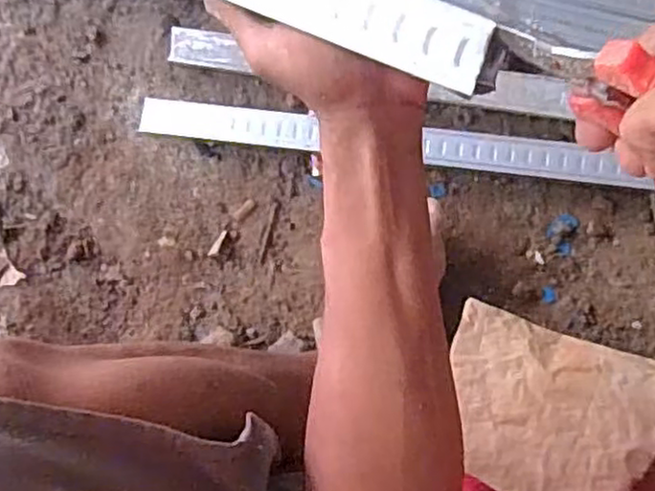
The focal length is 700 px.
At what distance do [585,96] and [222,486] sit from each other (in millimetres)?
235

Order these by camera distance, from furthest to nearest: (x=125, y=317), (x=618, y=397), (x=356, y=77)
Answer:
(x=125, y=317) > (x=618, y=397) > (x=356, y=77)

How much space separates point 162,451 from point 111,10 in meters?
0.573

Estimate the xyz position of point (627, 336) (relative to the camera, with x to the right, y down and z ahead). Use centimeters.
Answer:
(27.3, 8.3, 63.6)

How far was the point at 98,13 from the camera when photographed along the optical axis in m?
0.739

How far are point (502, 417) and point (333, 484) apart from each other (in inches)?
9.75

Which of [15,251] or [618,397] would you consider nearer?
[618,397]

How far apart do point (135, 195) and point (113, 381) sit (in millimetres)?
422

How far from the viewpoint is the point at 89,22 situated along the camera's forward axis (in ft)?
2.430

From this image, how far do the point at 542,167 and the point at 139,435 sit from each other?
0.462 m

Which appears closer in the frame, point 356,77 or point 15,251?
point 356,77

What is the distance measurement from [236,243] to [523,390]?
31.7 centimetres

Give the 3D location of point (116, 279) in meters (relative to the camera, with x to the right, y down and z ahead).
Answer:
(-0.215, 0.035, 0.722)

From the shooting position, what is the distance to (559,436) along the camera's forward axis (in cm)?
52.2

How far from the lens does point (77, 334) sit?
0.716m

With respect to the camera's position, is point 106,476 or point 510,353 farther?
point 510,353

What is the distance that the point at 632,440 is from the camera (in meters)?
0.509

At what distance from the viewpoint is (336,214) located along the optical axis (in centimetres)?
35.1

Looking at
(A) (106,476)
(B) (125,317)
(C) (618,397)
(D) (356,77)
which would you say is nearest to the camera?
(A) (106,476)

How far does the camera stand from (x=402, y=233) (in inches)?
13.61

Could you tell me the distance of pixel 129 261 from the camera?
0.711 meters

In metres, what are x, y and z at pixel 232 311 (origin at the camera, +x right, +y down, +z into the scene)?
(-0.094, 0.065, 0.696)

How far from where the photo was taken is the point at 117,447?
28.9 cm
